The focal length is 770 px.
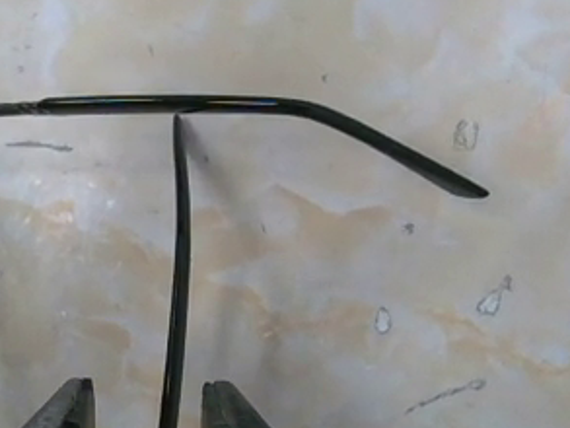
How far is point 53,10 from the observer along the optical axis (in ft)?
0.68

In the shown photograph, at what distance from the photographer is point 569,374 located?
17.8 centimetres

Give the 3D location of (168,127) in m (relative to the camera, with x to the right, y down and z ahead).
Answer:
(-0.030, -0.022, 0.198)

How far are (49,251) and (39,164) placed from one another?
2.4cm

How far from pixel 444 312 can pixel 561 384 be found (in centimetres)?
2.9

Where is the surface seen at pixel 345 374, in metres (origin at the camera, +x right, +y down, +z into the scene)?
(0.014, 0.038, 0.183)

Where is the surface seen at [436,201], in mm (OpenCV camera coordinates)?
(35, -3, 187)

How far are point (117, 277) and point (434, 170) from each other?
0.08 metres

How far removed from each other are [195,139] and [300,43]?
0.114ft

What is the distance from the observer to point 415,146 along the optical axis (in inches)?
7.46

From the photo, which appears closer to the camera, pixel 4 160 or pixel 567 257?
pixel 567 257

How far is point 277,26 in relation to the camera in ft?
0.65

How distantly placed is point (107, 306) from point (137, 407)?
27 mm

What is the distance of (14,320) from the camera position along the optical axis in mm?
195

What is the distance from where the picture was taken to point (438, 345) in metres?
0.18

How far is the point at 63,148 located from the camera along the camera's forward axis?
0.660 feet

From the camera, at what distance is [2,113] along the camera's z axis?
20.5 centimetres

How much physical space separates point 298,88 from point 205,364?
72 millimetres

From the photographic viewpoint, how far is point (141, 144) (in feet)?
0.65
